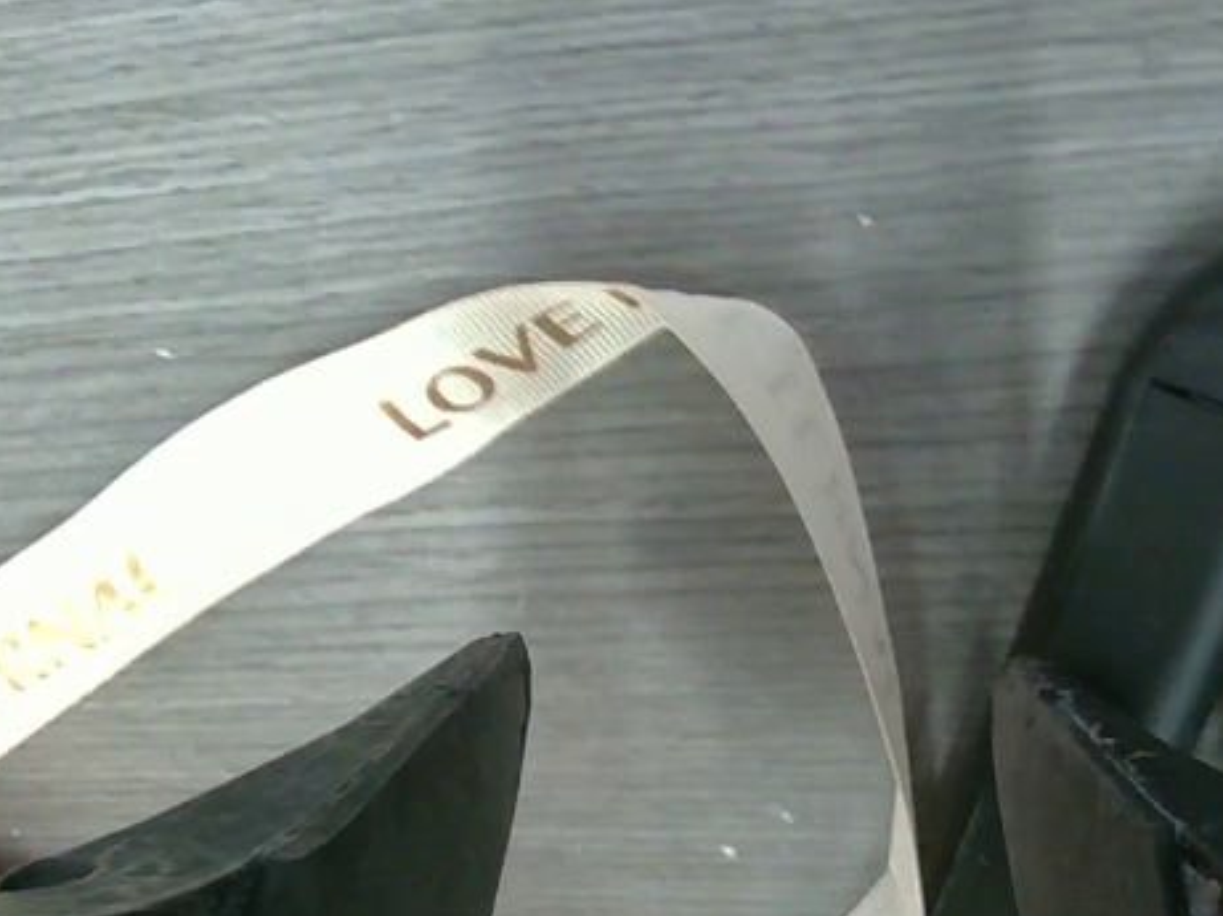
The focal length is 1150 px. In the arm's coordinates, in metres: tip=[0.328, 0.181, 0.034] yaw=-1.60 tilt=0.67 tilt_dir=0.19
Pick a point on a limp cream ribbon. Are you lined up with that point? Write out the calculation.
Limp cream ribbon: pixel (378, 415)
Where the gripper would land if it went straight down: (783, 629)
Error right in the picture: about -0.062 m
Error up in the picture: about 0.031 m
Picture right, in the arm's axes = (cos(yaw), sin(yaw)) = (cos(-1.60), sin(-1.60)) = (-0.029, -1.000)
Picture up, in the arm's axes = (-sin(yaw), cos(yaw)) = (1.000, -0.029)
Move = error right * picture right + error up * picture up = -0.062 * (-0.029, -1.000) + 0.031 * (1.000, -0.029) = (0.033, 0.061) m
Target = tip + move = (0.328, 0.181) + (0.033, 0.061) = (0.361, 0.242) m
Distance to move = sqrt(0.033^2 + 0.061^2) = 0.069 m
Lined up (within 0.02 m)? 0.069 >= 0.02, so no
